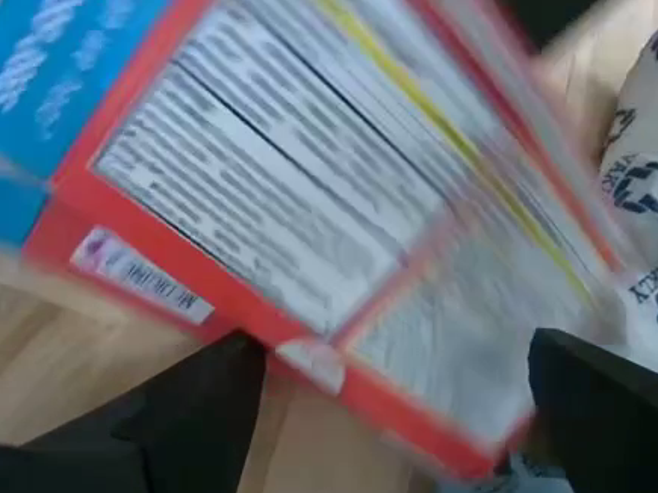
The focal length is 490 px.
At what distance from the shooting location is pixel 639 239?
0.157m

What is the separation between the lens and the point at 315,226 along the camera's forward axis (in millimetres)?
106

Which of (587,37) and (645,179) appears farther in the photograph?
(587,37)

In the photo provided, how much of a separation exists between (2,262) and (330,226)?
65 mm

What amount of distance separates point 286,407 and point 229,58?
0.274 ft

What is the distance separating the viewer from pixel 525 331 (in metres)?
0.128

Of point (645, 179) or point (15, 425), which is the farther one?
point (645, 179)

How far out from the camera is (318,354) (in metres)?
0.105

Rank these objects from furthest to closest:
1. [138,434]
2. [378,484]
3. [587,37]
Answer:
[587,37] → [378,484] → [138,434]

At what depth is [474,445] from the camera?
0.123 meters

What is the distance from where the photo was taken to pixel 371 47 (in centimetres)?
9.7

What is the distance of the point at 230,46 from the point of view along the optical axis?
9.6 cm

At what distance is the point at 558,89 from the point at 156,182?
0.190 meters

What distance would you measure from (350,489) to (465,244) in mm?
73

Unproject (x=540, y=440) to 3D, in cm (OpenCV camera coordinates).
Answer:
(6.4, 5.9, 14.4)

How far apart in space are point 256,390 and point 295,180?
0.144ft

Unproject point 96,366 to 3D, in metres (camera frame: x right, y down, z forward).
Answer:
(-0.049, 0.025, 0.104)

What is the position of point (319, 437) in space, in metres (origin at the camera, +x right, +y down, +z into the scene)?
(-0.002, 0.051, 0.129)

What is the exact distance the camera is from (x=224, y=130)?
0.326 ft

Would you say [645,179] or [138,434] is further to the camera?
[645,179]

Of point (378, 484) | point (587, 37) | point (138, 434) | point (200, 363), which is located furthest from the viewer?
point (587, 37)

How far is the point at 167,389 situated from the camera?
0.074 m

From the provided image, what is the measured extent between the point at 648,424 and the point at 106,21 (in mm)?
110
